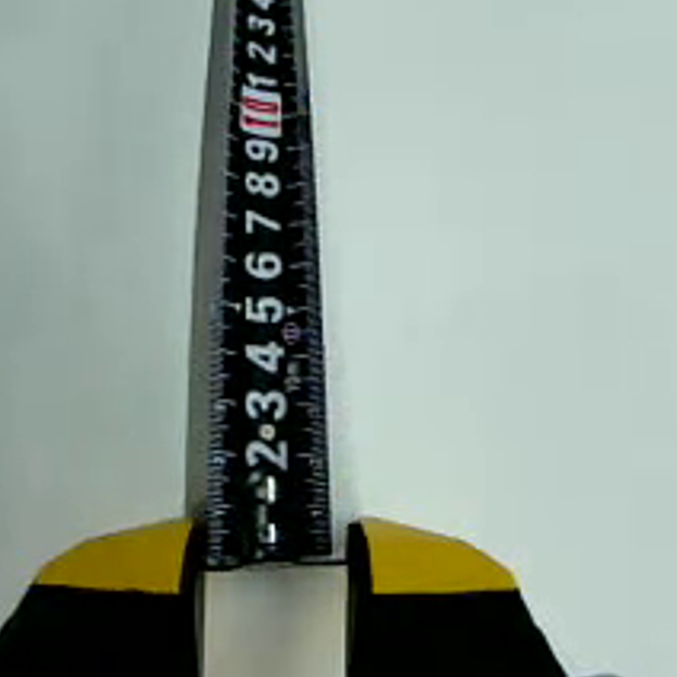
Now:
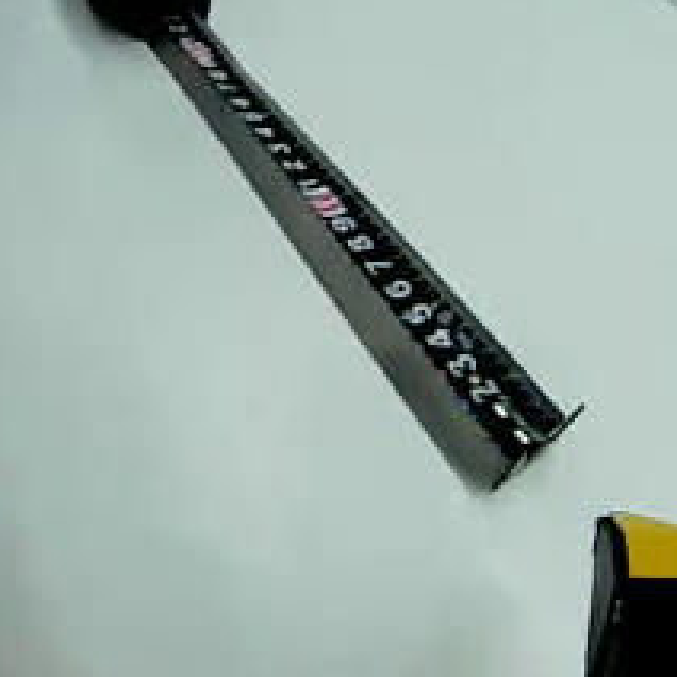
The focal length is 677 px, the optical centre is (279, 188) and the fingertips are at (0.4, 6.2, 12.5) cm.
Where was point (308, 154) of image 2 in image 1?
[289, 48]
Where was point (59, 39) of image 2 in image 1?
out of view
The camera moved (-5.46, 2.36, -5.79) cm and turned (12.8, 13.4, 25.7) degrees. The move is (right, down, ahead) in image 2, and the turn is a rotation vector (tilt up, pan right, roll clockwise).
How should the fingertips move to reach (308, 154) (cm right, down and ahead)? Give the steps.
Same point in image 1: (289, 48)
Lens distortion: small
Corrected for the turn = (289, 48) rotated by (-12.8, -13.4, -25.7) degrees = (105, 240)
Shift in x = 105 − 308 = -203 px
Pixels from centre = 105 − 279 = -174 px
Depth = (focal length × move right − pixels from centre × move ahead) ÷ shift = (677 × (-5.46) − (-174) × (-5.79)) ÷ (-203) = (-3696.42 − 1007.46) ÷ (-203) = -4703.88 ÷ (-203) = 23.2 cm
Right of the camera = (x − centre x) × depth ÷ focal length = (308 − 279) × 23.2 ÷ 677 = 1.0 cm
Down from the camera = (y − centre y) × depth ÷ focal length = (154 − 188) × 23.2 ÷ 677 = -1.2 cm
From the fingertips = (right, down, depth) − fingertips = (1.0, -1.2, 23.2) − (0.4, 6.2, 12.5) = (0.6, -7.4, 10.7) cm
Between the fingers? no
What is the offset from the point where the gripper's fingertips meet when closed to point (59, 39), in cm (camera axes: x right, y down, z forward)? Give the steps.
Same point in image 1: out of view, so can't triangulate
Depth ≈ 29.1 cm
Right of the camera ≈ -10.0 cm
Down from the camera ≈ -6.8 cm
From the fingertips = (right, down, depth) − fingertips = (-10.0, -6.8, 29.1) − (0.4, 6.2, 12.5) = (-10.4, -13.0, 16.6) cm
Between the fingers? no
